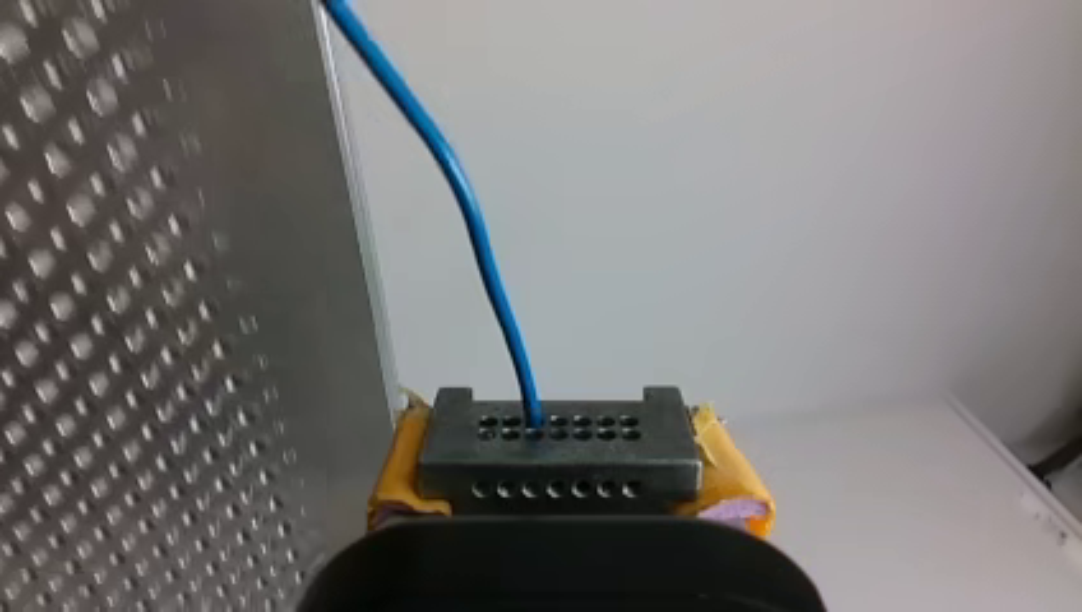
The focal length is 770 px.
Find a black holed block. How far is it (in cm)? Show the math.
Pixel: (562, 442)
Endpoints: (422, 451), (695, 451)
Apparent size = 695 − 422 = 273 px
Real size ≈ 4.2 cm
Distance = focal length × real size ÷ apparent size = 770 × 4.2 ÷ 273 = 11.8 cm
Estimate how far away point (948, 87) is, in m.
1.106
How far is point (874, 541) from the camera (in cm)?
120.8
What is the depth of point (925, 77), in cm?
108.8
